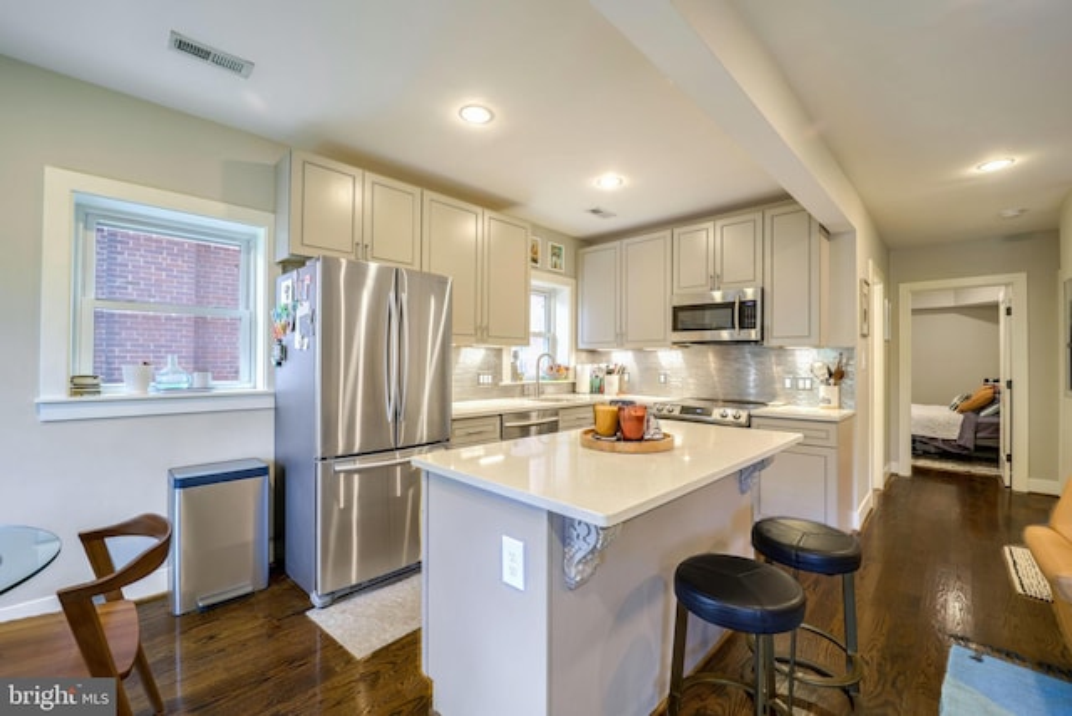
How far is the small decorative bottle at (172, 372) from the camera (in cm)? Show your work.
Opposite edges: (155, 376), (190, 376)
True size ≈ 19.7 cm
Apparent size = 190 − 155 = 35 px
Focal length ≈ 470 px
Distance = focal length × true size ÷ apparent size = 470 × 19.7 ÷ 35 = 264.5 cm
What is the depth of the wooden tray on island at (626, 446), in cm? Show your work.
Opposite edges: (579, 439), (674, 445)
True size ≈ 36.3 cm
Apparent size = √((674 − 579)² + (445 − 439)²) = 95 px
Distance = focal length × true size ÷ apparent size = 470 × 36.3 ÷ 95 = 179.6 cm
